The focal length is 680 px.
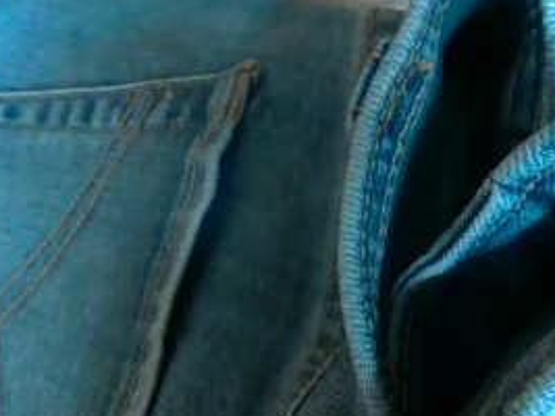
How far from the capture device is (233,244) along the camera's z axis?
9.56 inches

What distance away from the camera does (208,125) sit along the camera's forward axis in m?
0.237

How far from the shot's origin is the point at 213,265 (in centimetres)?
24.6

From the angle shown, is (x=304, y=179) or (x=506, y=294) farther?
(x=304, y=179)

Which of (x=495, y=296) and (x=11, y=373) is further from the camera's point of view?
(x=11, y=373)

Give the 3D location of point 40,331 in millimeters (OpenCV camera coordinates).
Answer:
(-83, 45, 262)

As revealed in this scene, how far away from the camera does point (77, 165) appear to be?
0.817 feet

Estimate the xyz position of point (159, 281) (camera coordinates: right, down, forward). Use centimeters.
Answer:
(-4.0, 2.6, 25.0)

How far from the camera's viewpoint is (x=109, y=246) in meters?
0.252

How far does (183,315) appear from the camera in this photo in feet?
0.823

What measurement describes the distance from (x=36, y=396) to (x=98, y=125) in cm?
10.3

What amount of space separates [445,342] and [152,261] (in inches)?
6.79

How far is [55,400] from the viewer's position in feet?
0.871

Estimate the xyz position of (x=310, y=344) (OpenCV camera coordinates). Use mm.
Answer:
(12, 48, 239)

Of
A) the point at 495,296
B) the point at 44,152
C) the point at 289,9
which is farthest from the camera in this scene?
the point at 44,152

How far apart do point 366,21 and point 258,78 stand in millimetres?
40

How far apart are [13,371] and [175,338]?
62 millimetres

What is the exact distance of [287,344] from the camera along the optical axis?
24.2cm

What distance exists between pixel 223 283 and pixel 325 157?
0.191 feet

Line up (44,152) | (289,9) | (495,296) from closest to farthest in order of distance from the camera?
(495,296) → (289,9) → (44,152)

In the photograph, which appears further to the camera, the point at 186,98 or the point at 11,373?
the point at 11,373

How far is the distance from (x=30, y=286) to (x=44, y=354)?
2.6cm

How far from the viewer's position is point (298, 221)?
23.5 centimetres
